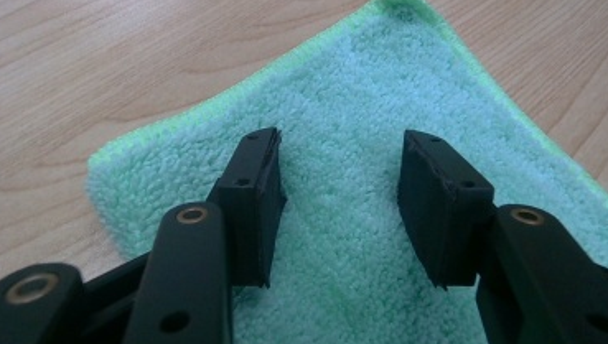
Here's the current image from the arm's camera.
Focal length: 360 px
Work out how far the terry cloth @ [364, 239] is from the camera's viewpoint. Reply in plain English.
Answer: Looking through the camera, the terry cloth @ [364, 239] is about 9 cm away.
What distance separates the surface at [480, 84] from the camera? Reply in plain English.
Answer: The distance from the camera to the surface at [480, 84] is 11 cm.
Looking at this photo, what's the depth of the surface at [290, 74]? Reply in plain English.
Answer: In camera coordinates, the surface at [290, 74] has a depth of 11 cm.
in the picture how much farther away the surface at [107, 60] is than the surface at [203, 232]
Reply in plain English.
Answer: The depth offset of the surface at [107, 60] relative to the surface at [203, 232] is 6 cm.
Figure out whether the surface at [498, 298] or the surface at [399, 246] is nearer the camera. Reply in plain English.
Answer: When the surface at [399, 246] and the surface at [498, 298] are compared by distance to the camera, the closer is the surface at [498, 298].
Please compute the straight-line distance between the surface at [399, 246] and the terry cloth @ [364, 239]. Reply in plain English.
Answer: distance from the surface at [399, 246] to the terry cloth @ [364, 239] is roughly 1 cm
